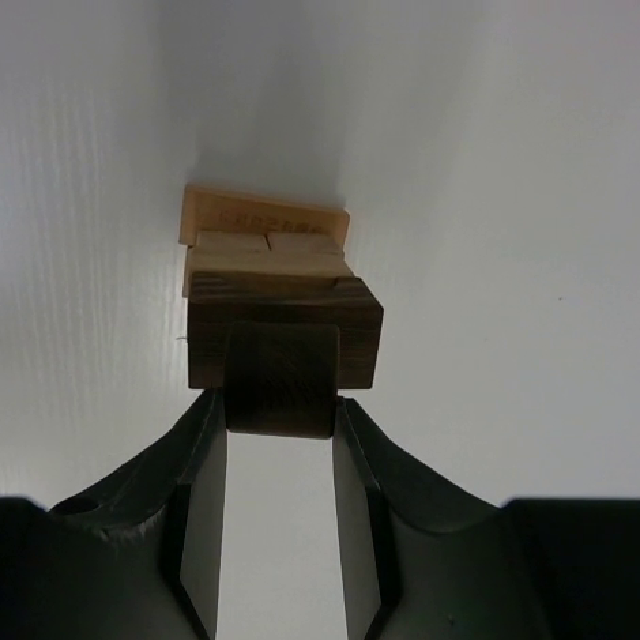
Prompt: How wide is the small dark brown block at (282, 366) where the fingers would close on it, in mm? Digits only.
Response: 31

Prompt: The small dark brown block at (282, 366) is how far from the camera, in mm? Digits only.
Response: 147

